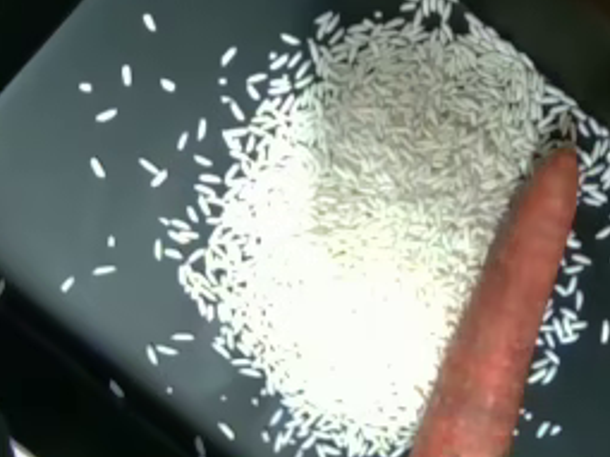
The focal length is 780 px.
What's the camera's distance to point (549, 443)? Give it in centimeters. Looks like 25.4 centimeters.
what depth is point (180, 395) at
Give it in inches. The camera is 10.0 inches from point (180, 395).
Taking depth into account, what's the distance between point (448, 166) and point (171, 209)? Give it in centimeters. Straight line: 8.8 centimeters.
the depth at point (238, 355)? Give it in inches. Somewhere near 9.9 inches.
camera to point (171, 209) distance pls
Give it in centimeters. It's 24.7 centimeters away.
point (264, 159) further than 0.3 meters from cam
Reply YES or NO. NO
